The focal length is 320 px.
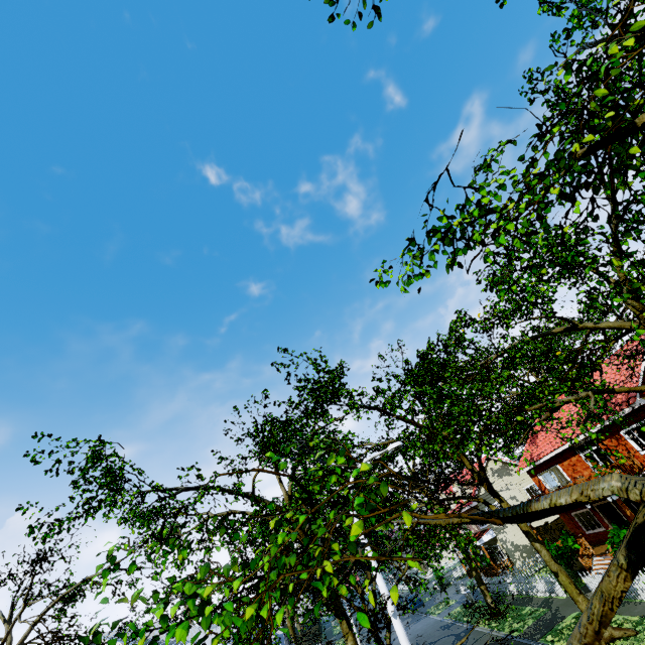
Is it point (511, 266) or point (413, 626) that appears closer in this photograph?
point (511, 266)

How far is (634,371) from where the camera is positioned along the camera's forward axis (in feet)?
55.5

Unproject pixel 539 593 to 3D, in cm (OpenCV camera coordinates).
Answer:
(1479, 1843, 2197)

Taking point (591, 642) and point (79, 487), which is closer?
point (591, 642)

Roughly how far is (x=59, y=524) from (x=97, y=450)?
275 centimetres

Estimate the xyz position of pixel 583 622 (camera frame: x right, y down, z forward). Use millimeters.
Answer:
(1503, 1730, 1860)

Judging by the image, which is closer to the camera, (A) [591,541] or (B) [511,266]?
(B) [511,266]

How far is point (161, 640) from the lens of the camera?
26.0m

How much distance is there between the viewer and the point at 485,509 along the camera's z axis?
3281 centimetres

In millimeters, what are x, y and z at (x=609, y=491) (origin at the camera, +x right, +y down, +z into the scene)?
(1834, 1080, 2062)

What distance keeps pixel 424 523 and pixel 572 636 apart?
1.25 metres

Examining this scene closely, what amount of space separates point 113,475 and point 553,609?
25.0 metres

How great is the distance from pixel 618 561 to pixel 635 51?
4455mm

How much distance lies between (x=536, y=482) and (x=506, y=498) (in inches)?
333

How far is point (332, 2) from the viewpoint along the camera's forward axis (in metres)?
5.27

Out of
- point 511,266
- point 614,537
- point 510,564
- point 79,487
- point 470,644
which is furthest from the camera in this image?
point 510,564

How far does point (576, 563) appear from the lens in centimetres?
2259

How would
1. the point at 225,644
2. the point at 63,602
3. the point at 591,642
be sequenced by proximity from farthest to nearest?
the point at 63,602
the point at 225,644
the point at 591,642

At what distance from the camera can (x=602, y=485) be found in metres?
2.11

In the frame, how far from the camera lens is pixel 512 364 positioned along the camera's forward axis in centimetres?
1291

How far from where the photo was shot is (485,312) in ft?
41.9

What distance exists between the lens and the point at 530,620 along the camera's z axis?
19203 millimetres

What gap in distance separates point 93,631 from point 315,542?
87.4 inches
